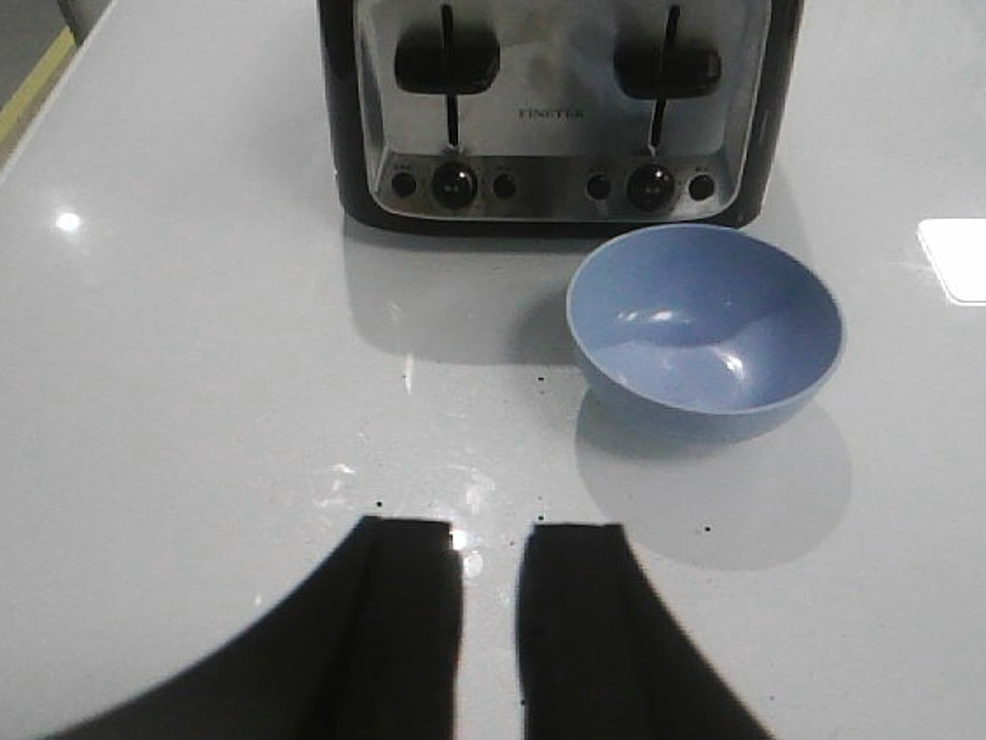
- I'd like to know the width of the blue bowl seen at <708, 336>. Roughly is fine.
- 0.13 metres.
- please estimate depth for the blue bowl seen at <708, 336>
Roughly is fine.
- 0.48 metres.
